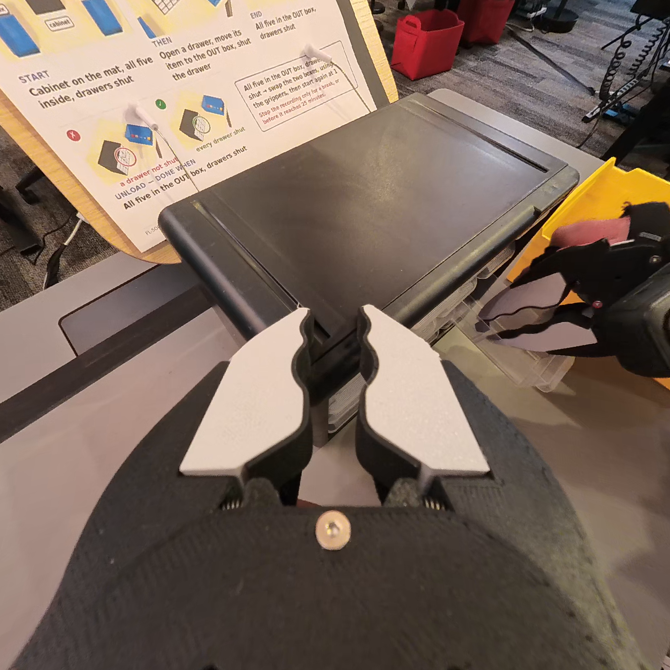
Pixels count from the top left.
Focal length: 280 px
the instruction sheet seen at x=163, y=90 / the black cabinet seen at x=363, y=217 distance ... 18.6cm
foreground pick, the yellow box seen at x=598, y=195 vs the instruction sheet seen at x=163, y=90 ... The instruction sheet
depth at the surface at x=87, y=99 ... 19.0cm
depth margin the black cabinet seen at x=363, y=217 over the surface at x=273, y=669 ... 14.2cm
lens-to-surface at x=442, y=228 distance ... 17.5cm
camera range to the wooden board seen at x=54, y=173 ... 18.7cm
